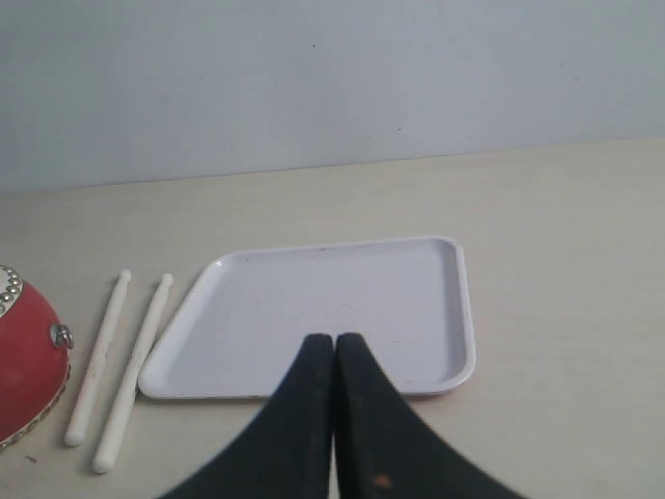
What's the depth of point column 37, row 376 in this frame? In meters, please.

0.403 m

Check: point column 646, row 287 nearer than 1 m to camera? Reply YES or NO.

YES

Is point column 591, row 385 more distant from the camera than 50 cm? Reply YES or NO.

NO

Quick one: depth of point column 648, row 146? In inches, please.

24.2 in

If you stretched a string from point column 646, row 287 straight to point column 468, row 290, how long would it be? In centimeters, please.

13.4 cm

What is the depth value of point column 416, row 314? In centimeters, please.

42.1 cm

